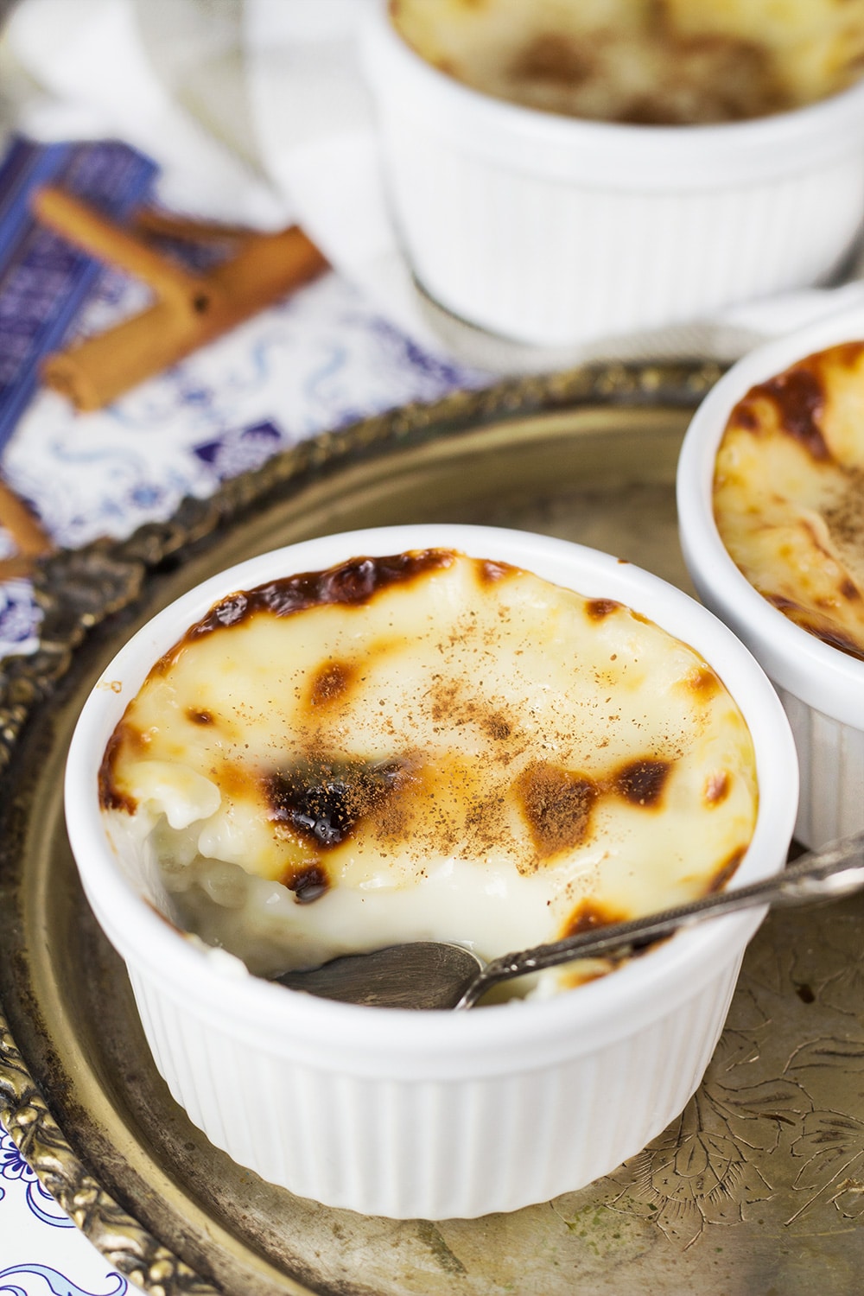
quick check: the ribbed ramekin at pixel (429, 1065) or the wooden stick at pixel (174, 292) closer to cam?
ribbed ramekin
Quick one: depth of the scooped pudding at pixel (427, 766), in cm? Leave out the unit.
29.8
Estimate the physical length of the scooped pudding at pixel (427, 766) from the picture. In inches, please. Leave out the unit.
3.5
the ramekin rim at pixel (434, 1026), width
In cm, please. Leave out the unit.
9.1
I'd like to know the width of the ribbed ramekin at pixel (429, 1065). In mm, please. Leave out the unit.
86
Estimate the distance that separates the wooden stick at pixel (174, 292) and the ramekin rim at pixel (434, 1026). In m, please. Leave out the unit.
0.211
